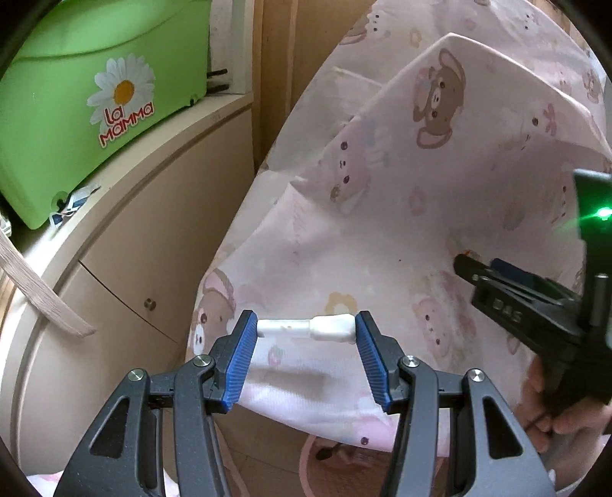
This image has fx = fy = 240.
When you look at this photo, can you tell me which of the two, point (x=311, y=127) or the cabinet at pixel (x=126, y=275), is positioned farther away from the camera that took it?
the cabinet at pixel (x=126, y=275)
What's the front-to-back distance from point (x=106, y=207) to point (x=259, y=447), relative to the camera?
~19.0cm
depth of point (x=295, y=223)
~17.5cm
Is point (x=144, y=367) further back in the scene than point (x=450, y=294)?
yes
